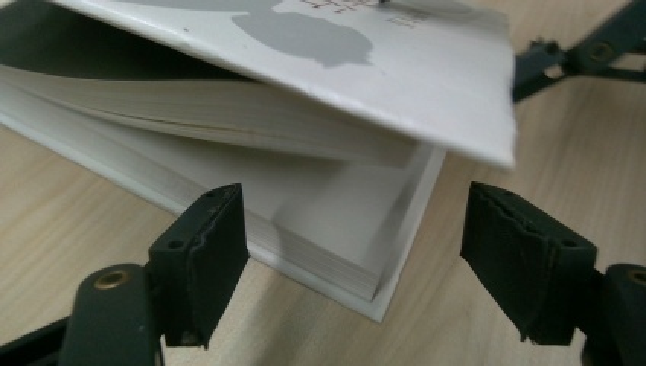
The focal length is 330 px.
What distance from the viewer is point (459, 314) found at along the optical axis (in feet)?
0.427

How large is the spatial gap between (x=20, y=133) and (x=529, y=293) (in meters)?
0.218

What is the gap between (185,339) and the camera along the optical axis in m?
0.064

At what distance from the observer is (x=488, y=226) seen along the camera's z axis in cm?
7.9

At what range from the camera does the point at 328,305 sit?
0.131m

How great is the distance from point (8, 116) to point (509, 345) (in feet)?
0.823

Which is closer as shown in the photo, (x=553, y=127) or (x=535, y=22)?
(x=553, y=127)

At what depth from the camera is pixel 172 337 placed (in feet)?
0.209

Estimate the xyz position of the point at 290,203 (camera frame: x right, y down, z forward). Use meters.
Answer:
(-0.012, 0.007, 0.117)

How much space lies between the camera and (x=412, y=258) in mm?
141

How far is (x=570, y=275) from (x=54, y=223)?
18.1 cm

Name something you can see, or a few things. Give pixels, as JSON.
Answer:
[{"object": "book", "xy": [319, 67]}]

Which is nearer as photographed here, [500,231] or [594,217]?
[500,231]

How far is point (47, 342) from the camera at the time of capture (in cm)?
5.5

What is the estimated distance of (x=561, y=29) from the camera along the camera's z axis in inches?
8.53

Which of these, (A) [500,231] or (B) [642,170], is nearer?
(A) [500,231]

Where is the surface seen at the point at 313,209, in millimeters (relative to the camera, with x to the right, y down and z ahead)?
(-4, 9, 117)

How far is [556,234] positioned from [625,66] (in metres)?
0.211
